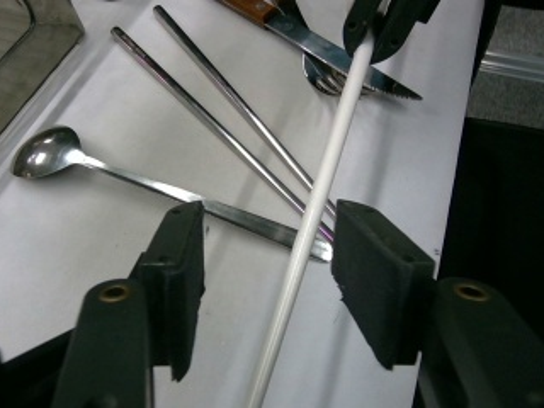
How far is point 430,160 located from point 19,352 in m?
0.216

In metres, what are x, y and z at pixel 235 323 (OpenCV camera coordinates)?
(-0.016, 0.052, 0.158)

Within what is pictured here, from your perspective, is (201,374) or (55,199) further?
(55,199)

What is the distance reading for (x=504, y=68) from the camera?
3.593ft

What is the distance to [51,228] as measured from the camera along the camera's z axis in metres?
0.177

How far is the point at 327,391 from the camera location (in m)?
0.147

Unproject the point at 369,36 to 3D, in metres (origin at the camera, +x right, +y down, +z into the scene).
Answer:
(0.036, -0.063, 0.142)

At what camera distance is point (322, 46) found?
0.225 m

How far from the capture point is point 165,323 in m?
0.073

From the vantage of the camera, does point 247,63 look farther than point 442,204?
Yes

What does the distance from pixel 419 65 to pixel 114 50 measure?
0.194 meters

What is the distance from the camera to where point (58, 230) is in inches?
6.94

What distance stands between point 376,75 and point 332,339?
14.4cm

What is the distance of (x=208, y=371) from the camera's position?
14.9cm

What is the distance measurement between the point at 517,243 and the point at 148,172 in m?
0.228

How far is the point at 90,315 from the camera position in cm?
6.1

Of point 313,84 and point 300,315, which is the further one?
point 313,84

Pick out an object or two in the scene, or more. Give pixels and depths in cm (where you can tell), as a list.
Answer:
- white chopstick (305, 247)
- metal spoon (51, 153): 18.7 cm
